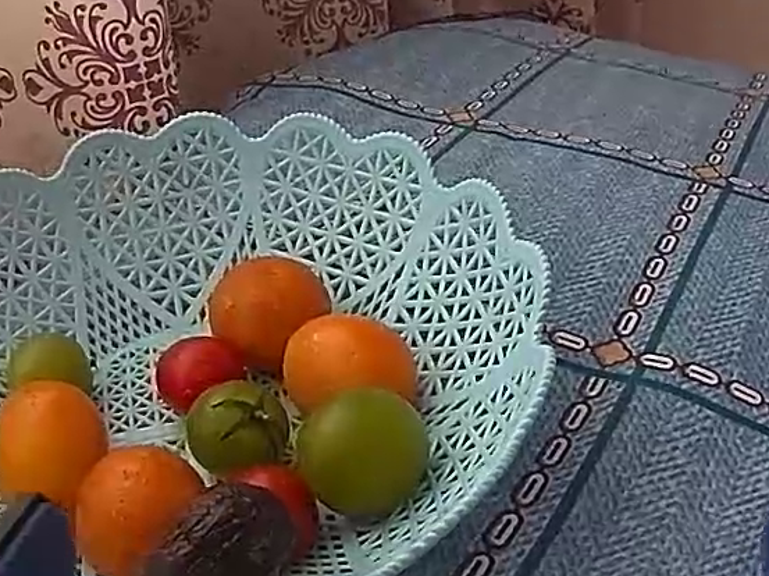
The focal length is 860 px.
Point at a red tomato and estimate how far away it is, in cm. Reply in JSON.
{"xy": [199, 372], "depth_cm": 24.9}
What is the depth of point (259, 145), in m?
0.314
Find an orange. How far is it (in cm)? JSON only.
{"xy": [134, 511], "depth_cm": 19.5}
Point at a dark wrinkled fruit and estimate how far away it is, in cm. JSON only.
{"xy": [224, 555], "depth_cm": 16.9}
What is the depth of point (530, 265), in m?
0.240
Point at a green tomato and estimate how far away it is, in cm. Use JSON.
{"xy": [363, 448], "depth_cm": 20.7}
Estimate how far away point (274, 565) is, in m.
0.176
